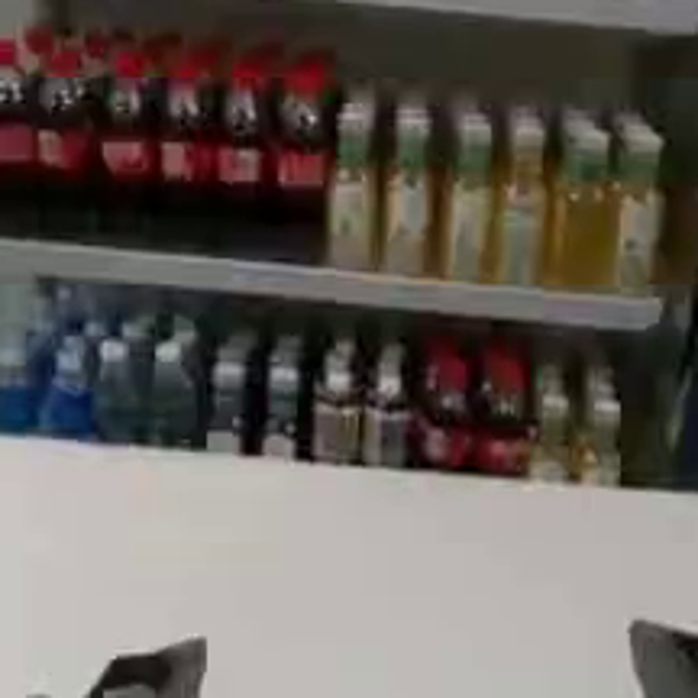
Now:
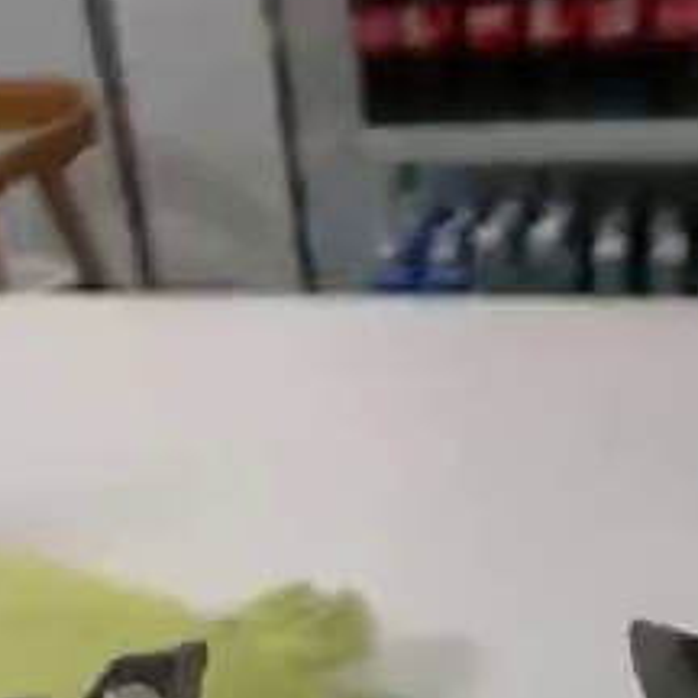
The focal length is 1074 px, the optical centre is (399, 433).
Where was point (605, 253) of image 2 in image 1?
[226, 376]
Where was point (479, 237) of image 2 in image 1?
[105, 352]
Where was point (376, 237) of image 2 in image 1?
[1, 344]
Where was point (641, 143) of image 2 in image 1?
[258, 282]
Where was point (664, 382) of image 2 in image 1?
[187, 529]
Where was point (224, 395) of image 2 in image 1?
out of view
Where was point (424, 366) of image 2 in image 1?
out of view
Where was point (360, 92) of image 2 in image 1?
out of view
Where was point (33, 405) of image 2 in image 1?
out of view
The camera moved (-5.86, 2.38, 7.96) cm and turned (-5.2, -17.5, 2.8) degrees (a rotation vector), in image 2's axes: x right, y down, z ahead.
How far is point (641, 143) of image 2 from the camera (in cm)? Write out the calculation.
In image 1: (258, 282)
Lens distortion: small
With the camera's turn undone = (258, 282) rotated by (5.2, 17.5, -2.8) degrees = (579, 178)
Disparity in x = 579 - 641 = -62 px
Pixels from centre = 579 - 399 = 180 px
Depth = (focal length · move right - pixels from centre · move ahead) / disparity = (1074 · (-5.86) - 180 · 7.96) / (-62) = (-6293.64 - 1432.8) / (-62) = -7726.44 / (-62) = 124.6 cm
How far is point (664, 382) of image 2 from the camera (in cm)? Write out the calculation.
In image 1: (187, 529)
Lens distortion: small
With the camera's turn undone = (187, 529) rotated by (5.2, 17.5, -2.8) degrees = (521, 432)
Disparity in x = 521 - 664 = -143 px
Pixels from centre = 521 - 399 = 122 px
Depth = (focal length · move right - pixels from centre · move ahead) / disparity = (1074 · (-5.86) - 122 · 7.96) / (-143) = (-6293.64 - 971.12) / (-143) = -7264.76 / (-143) = 50.8 cm
